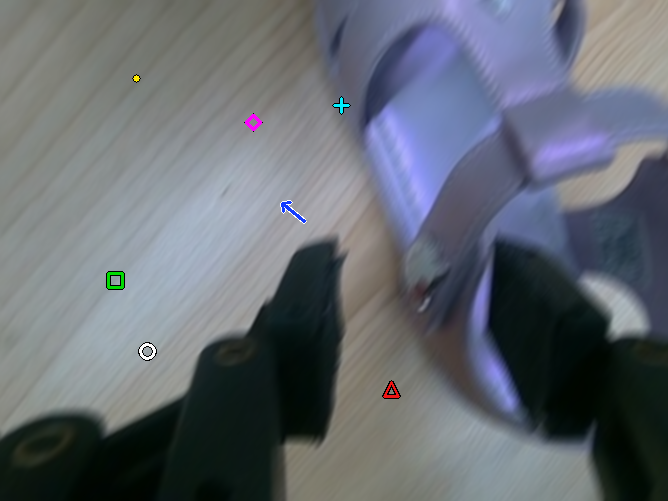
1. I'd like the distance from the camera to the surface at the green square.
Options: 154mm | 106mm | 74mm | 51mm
154mm
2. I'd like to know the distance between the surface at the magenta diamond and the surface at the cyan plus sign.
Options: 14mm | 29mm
29mm
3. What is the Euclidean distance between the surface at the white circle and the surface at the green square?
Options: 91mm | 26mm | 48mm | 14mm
26mm
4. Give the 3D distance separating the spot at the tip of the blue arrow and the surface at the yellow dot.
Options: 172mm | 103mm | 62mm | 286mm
62mm
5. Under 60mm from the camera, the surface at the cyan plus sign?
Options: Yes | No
No
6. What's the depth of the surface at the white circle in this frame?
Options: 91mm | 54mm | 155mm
155mm
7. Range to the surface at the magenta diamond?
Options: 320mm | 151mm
151mm
